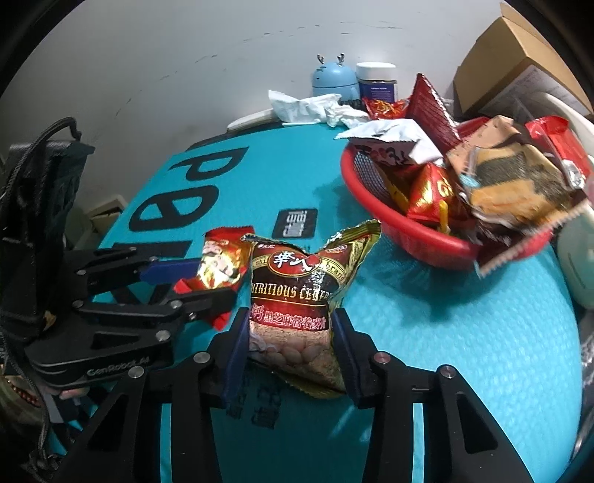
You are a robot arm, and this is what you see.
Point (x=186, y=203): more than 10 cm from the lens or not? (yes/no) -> yes
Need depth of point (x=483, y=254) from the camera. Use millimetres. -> Estimated at 75 mm.
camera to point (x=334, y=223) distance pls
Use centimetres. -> Maybe 19.7 cm.
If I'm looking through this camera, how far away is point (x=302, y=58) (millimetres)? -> 321 mm or so.
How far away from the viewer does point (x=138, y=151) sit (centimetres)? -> Maybe 51.7 cm.
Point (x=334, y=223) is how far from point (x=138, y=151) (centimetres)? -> Somewhere around 64.9 cm.
